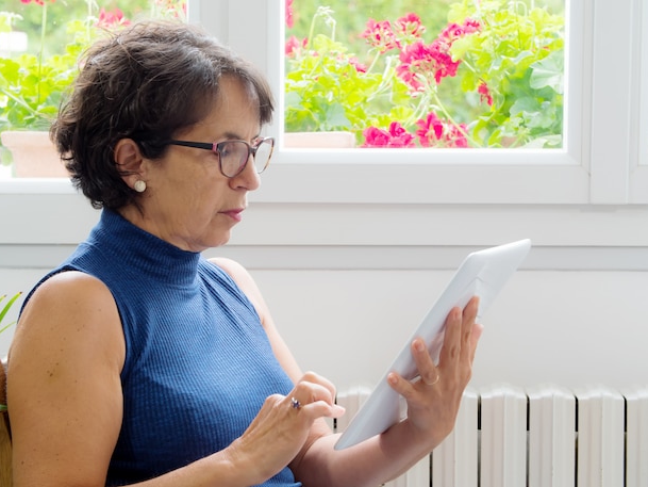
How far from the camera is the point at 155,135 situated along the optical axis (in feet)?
3.89

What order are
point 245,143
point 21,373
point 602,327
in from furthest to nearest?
1. point 602,327
2. point 245,143
3. point 21,373

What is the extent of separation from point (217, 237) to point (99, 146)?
0.21 m

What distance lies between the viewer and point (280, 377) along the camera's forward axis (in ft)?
4.44

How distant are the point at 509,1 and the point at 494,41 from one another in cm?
10

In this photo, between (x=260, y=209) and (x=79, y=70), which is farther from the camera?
(x=260, y=209)

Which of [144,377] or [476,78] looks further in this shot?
[476,78]

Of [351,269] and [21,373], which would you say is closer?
[21,373]

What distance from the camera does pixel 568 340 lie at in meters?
1.91

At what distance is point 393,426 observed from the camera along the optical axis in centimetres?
133

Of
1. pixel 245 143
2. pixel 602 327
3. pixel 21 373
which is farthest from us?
pixel 602 327

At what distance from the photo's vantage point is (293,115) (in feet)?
6.66

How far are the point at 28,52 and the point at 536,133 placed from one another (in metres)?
1.24

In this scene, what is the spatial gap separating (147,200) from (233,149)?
144 millimetres

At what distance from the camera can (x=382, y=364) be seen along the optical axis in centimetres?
193

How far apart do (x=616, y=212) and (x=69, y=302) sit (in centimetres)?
128

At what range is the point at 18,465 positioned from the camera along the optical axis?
1.04 m

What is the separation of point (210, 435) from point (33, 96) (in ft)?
3.97

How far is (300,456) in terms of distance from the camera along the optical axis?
1.44m

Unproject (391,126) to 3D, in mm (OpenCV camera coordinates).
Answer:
(159, -278, 2027)

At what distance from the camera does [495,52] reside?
203cm

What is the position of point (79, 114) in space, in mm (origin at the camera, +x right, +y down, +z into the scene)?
(-346, -182, 1208)

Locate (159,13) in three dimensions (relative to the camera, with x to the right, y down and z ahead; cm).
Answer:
(-39, -55, 203)
